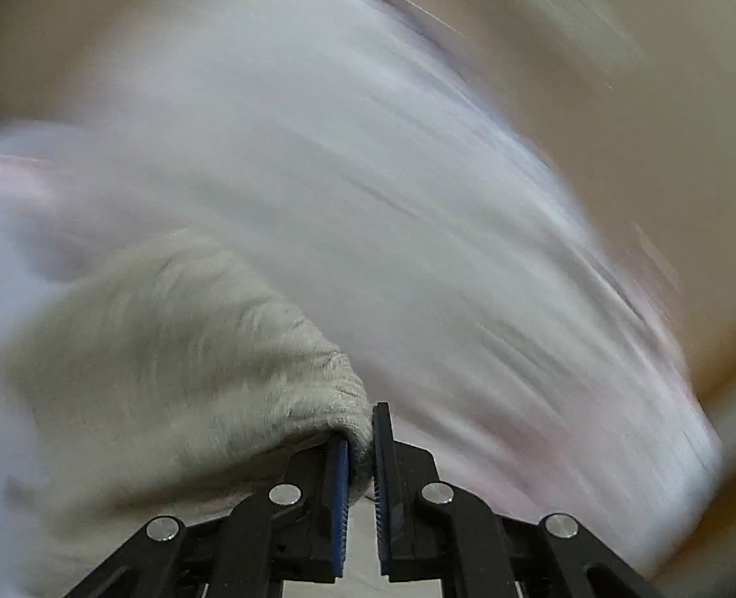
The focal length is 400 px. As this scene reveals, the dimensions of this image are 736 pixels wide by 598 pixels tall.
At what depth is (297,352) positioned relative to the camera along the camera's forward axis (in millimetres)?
118

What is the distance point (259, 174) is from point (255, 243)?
4.9 centimetres

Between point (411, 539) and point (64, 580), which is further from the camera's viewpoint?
point (64, 580)

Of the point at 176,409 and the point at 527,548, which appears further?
the point at 176,409

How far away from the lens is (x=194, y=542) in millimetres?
62

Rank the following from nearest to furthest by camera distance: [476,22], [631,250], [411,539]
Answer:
[411,539] < [476,22] < [631,250]

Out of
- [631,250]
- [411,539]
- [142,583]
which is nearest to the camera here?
[142,583]

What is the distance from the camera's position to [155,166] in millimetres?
246

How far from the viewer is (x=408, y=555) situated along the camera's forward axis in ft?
0.20

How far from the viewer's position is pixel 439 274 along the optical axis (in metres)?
0.30

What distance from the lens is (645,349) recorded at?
410mm

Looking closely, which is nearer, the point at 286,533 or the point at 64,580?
the point at 286,533

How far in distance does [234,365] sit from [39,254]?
0.21m

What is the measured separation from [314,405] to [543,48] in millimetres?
460

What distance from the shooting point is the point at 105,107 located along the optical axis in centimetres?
24.3

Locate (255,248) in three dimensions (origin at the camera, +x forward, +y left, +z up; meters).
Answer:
(0.264, 0.076, 0.035)

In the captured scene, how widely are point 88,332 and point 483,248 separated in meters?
0.28

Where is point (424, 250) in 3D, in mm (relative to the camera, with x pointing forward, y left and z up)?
(296, -42, 36)

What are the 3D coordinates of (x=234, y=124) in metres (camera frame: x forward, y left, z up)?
(0.257, 0.094, 0.126)

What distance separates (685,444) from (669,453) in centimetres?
5.1

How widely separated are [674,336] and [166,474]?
577 millimetres

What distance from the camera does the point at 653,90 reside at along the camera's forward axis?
36.5 centimetres

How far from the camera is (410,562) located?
6.2 cm
